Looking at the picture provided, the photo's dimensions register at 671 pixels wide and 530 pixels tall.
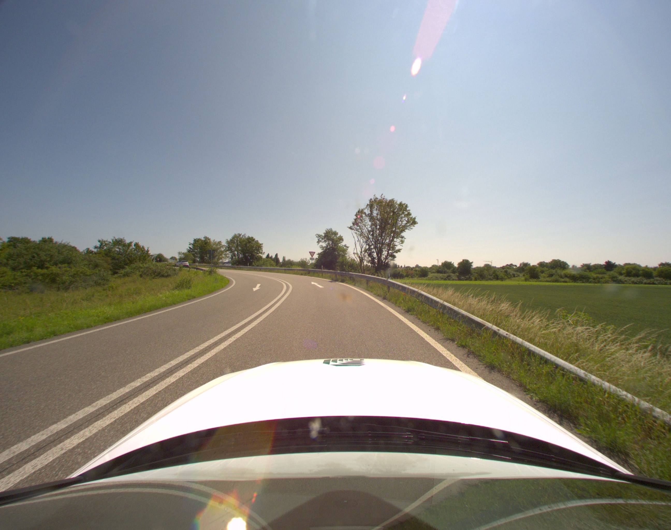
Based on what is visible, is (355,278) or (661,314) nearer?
(355,278)

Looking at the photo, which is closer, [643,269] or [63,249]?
[63,249]

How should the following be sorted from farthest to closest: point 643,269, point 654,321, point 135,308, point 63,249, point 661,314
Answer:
point 643,269 > point 63,249 > point 661,314 > point 654,321 > point 135,308

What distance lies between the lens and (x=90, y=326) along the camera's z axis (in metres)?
6.76

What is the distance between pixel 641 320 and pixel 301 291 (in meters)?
22.7

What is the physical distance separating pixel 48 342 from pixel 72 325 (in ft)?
4.16

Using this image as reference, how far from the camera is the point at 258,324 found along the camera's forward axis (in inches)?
253

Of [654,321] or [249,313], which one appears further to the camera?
[654,321]

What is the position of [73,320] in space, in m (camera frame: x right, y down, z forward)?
(-8.16, 1.73, 7.67)

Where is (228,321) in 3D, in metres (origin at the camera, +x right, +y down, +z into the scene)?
(-3.17, 1.61, 7.12)

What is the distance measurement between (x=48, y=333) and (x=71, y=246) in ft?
91.2

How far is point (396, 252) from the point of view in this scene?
978 inches

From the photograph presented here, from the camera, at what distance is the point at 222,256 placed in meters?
67.6

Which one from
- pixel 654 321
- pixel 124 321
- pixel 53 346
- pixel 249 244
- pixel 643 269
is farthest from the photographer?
pixel 643 269

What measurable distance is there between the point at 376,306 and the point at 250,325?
4.14 meters

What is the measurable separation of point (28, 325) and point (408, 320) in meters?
9.90

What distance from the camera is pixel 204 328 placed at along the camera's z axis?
6226 millimetres

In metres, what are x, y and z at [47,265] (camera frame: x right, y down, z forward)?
(-24.56, 0.19, 21.05)

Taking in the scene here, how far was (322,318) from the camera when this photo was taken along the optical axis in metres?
7.03

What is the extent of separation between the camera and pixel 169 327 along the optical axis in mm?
6548

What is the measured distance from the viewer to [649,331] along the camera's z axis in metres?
13.2

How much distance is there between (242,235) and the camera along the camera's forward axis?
200 feet

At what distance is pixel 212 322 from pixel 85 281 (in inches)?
1021
